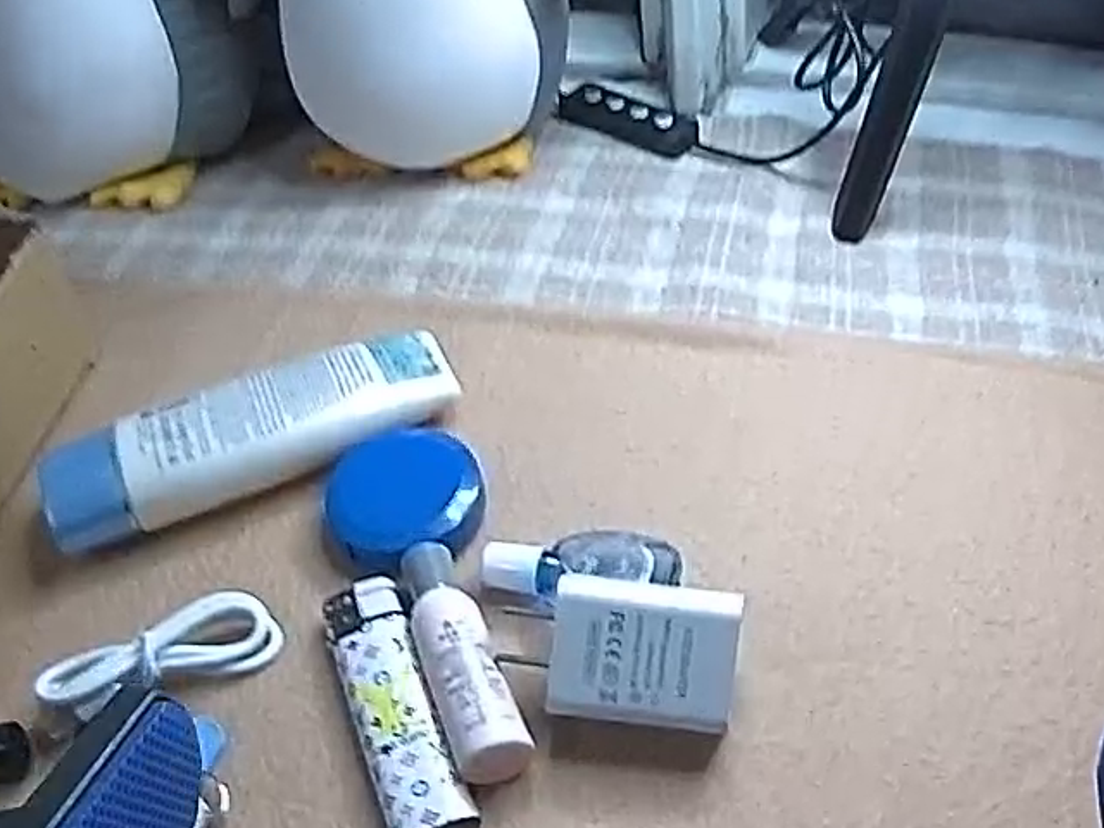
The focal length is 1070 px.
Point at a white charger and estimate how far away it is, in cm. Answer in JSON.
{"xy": [651, 652], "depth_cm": 25.9}
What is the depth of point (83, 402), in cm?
37.5
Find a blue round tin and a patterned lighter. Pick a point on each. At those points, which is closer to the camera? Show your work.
Blue round tin: pixel (404, 497), depth ≈ 31.7 cm
Patterned lighter: pixel (401, 730), depth ≈ 26.5 cm
Compare the depths: 26.5 < 31.7
Closer: patterned lighter
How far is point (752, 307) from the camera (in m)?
0.390
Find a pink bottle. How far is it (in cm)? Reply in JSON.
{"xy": [473, 687], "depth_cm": 26.3}
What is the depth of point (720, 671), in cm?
25.7
